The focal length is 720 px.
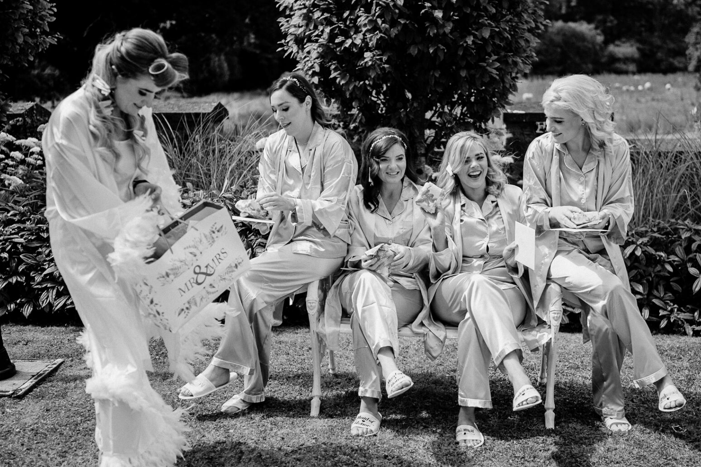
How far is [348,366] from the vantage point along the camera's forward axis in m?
4.43

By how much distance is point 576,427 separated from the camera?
3474mm

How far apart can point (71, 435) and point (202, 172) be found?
2750 mm

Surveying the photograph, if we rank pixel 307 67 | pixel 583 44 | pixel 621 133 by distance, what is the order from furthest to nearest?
pixel 583 44, pixel 621 133, pixel 307 67

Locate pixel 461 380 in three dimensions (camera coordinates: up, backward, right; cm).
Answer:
(-69, -340, 52)

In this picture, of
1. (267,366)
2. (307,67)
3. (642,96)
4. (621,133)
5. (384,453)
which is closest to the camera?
(384,453)

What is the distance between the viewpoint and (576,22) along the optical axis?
39.6 meters

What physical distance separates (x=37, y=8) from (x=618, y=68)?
32442 millimetres

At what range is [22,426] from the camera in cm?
354

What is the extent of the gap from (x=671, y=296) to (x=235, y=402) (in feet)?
10.0

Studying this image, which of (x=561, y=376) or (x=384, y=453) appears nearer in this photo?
(x=384, y=453)

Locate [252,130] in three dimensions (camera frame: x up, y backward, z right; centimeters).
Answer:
(90, -633, -86)

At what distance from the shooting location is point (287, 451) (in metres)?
3.27

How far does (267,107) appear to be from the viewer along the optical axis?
15.9 m

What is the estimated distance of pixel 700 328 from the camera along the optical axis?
15.7 ft

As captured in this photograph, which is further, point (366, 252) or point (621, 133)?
point (621, 133)

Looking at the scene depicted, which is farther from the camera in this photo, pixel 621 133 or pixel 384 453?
pixel 621 133

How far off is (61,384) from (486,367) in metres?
2.36

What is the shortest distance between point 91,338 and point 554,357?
6.85 ft

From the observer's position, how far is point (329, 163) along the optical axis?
3902 millimetres

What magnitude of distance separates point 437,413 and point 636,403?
104 centimetres

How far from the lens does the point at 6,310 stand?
530 cm

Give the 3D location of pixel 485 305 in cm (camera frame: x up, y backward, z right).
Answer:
(-34, -345, 65)
